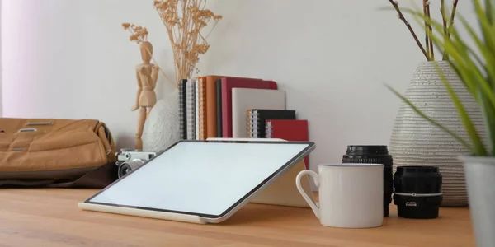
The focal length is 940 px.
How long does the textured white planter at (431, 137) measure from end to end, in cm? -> Approximately 21.7 centimetres
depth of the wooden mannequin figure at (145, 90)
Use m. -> Approximately 2.159 metres
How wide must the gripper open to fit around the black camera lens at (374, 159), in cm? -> Approximately 6.9 centimetres
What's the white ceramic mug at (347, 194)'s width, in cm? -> Approximately 11.5 centimetres
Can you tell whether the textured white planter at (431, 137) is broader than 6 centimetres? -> Yes
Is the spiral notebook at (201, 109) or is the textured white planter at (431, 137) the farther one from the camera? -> The spiral notebook
